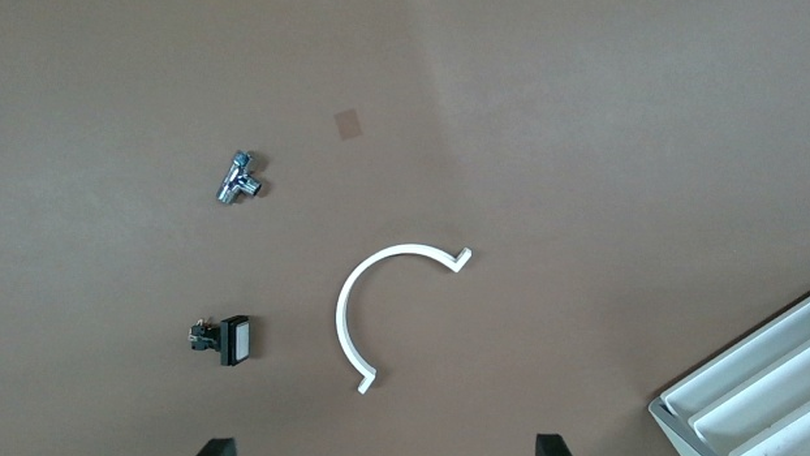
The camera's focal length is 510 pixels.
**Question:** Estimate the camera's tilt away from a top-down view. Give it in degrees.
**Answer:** 3

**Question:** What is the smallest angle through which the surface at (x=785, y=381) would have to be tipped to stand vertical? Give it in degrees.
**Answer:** 86

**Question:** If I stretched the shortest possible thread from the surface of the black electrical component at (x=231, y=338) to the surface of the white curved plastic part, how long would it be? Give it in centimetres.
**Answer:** 10.0

